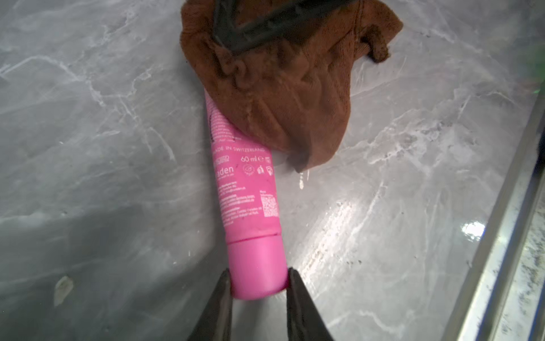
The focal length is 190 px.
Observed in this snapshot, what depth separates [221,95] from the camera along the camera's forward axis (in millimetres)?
109

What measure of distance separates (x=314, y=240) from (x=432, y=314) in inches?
3.49

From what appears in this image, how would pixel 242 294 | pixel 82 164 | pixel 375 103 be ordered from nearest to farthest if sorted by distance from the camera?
pixel 242 294 < pixel 82 164 < pixel 375 103

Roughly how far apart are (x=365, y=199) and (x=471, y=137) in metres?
0.115

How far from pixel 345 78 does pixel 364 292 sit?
136mm

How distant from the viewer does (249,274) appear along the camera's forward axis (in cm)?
9.0

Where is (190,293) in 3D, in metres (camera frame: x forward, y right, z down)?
(0.109, -0.042, 0.065)

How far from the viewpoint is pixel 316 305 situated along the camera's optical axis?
0.379 feet

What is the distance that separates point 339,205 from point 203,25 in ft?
0.436

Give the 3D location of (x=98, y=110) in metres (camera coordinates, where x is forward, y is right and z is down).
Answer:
(0.127, -0.111, -0.038)

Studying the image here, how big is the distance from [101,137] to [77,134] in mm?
14

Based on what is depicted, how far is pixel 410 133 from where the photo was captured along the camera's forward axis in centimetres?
15.3

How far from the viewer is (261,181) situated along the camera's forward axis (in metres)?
0.104

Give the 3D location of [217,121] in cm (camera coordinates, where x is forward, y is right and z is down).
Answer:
(11.0, -2.7, -2.7)

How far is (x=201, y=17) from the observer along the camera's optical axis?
0.103 m

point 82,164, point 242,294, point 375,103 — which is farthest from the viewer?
point 375,103

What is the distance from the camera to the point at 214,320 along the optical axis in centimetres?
6.9

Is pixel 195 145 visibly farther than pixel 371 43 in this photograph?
No

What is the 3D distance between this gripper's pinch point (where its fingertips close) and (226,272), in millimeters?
19

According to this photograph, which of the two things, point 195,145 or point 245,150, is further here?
point 195,145

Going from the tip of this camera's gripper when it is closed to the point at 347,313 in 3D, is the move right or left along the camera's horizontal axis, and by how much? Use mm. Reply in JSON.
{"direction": "right", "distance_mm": 51}

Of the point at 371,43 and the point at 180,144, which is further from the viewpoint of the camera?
the point at 371,43

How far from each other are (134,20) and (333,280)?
227mm

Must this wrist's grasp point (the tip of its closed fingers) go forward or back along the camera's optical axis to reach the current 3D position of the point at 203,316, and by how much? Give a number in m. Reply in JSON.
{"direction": "back", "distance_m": 0.025}

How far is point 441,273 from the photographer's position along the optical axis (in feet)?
0.427

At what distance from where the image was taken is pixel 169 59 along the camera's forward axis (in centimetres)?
14.2

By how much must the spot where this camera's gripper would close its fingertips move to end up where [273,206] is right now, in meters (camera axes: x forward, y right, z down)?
(0.008, 0.004, -0.032)
